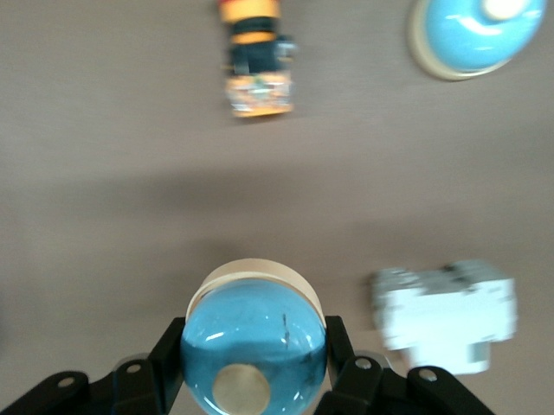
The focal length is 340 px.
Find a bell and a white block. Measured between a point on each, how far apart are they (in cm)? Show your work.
Bell: at (254, 342), depth: about 11.8 cm
White block: at (446, 316), depth: about 21.1 cm
Gap across the image: about 11.6 cm
Depth gap = 21.1 - 11.8 = 9.3 cm
Straight-line distance = sqrt(gap across the image^2 + depth gap^2) = sqrt(11.6^2 + 9.3^2) = 14.9 cm
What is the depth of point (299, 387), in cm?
12.1
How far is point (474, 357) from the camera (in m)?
0.216
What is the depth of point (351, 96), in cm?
21.7
